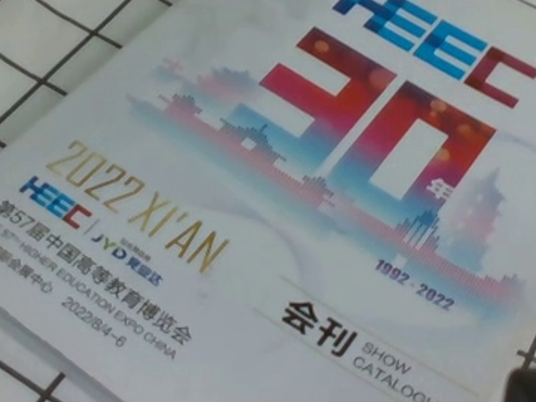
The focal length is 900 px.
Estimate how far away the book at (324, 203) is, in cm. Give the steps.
Real span ≈ 21.7 cm
Edges: (103, 66), (534, 334)
Span in the image = √((534 − 103)² + (334 − 66)²) = 508 px
Depth = focal length × real span / span in the image = 900 × 21.7 / 508 = 38.4 cm
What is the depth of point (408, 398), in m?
0.33
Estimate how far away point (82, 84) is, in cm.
40.6
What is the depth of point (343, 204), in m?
0.38
